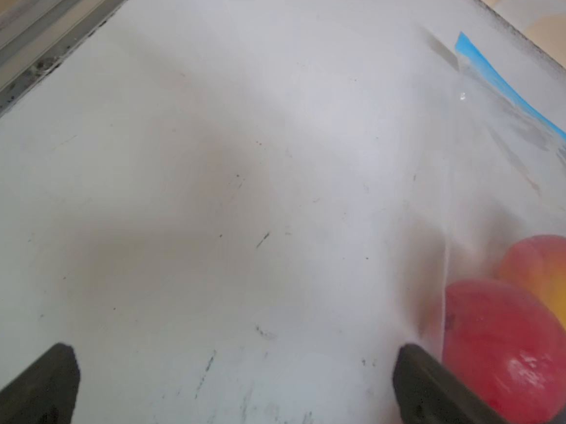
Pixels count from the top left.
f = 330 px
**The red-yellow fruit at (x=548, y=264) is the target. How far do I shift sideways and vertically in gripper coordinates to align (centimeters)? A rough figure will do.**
The sideways and vertical offset from the gripper's axis to the red-yellow fruit at (x=548, y=264) is 19 centimetres to the right and 4 centimetres down.

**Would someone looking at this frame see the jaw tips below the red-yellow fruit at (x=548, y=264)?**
Yes.

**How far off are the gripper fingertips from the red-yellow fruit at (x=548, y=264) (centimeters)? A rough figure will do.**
The distance from the fingertips to the red-yellow fruit at (x=548, y=264) is 21 centimetres.

